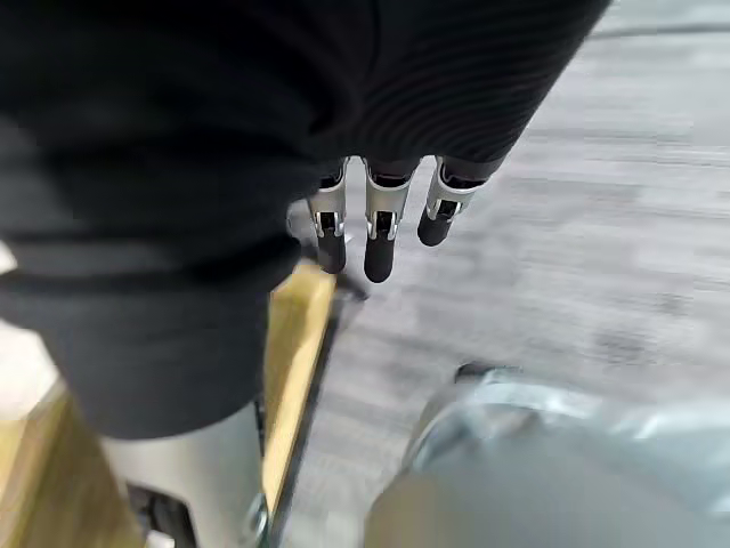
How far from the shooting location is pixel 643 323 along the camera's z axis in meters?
0.469

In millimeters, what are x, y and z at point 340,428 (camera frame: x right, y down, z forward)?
(-23, 236, 571)

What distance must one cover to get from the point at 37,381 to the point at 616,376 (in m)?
0.595

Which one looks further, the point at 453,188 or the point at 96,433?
the point at 453,188

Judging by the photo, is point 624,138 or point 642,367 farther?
point 624,138

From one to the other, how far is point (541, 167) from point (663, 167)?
166 mm

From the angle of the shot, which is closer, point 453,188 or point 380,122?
point 380,122

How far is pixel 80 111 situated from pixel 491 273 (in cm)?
57.2

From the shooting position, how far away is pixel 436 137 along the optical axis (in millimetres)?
75

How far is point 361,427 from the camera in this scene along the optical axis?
1.839 feet

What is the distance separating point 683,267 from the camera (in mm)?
470

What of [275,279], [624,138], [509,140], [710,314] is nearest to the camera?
[275,279]

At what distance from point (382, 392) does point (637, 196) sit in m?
0.489

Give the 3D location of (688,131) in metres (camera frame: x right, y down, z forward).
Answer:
(0.508, -0.235, 0.512)

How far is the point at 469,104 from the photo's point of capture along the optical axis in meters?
0.066

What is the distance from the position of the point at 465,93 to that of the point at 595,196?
59.6 centimetres

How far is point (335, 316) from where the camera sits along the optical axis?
0.622 metres

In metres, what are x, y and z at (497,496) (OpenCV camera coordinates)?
(0.080, 0.117, 0.192)

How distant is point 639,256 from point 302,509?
64.2 cm

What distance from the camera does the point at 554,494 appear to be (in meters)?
0.200

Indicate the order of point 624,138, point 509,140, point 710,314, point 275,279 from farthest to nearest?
point 624,138 > point 710,314 > point 509,140 > point 275,279

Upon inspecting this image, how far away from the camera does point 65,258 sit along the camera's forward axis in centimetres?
4.2

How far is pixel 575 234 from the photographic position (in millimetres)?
526
